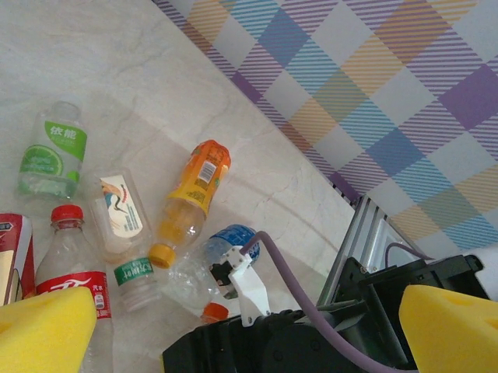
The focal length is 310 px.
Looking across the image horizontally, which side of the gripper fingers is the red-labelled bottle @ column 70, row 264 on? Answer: left
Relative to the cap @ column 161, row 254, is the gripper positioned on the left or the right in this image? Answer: right
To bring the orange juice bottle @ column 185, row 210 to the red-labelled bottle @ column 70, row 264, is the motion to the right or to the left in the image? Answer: left
